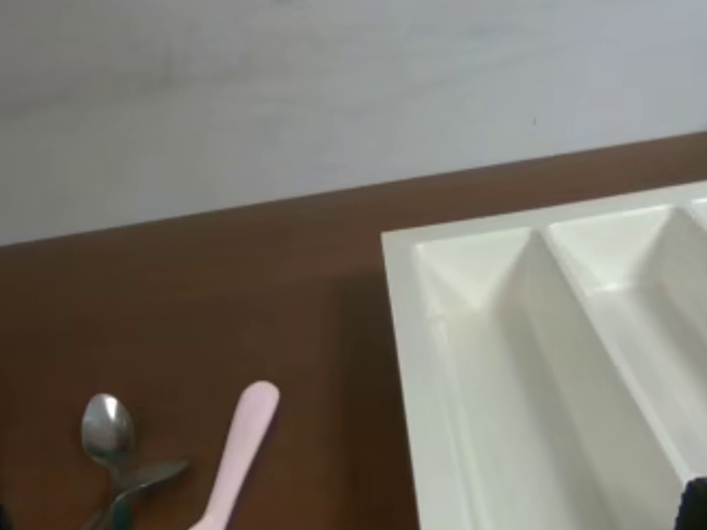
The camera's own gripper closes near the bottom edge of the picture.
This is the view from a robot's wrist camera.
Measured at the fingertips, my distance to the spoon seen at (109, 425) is 0.305m.
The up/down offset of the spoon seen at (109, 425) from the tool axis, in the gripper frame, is 0.163m down.
